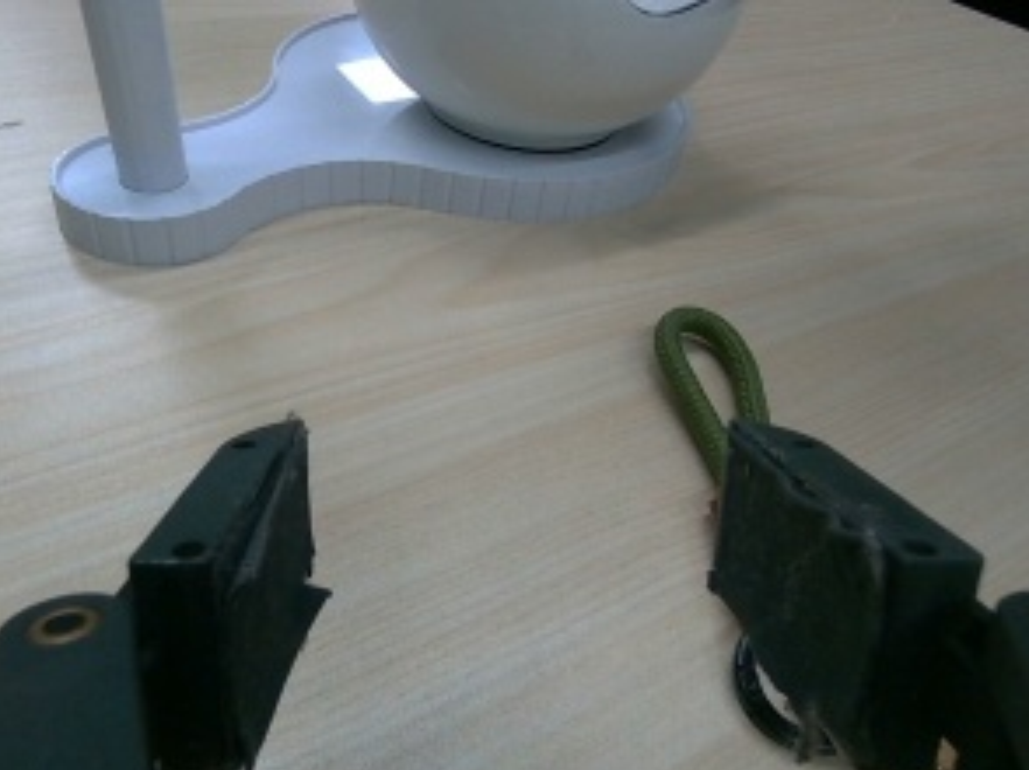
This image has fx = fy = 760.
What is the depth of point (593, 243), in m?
0.254
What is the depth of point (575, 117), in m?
0.243
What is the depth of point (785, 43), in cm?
43.0
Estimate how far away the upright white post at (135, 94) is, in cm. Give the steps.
True size ≈ 1.9 cm
Endpoints: (102, 99), (171, 89)
Apparent size = √((171 - 102)² + (99 - 89)²) = 70 px
Depth = focal length × true size / apparent size = 760 × 1.9 / 70 = 20.6 cm
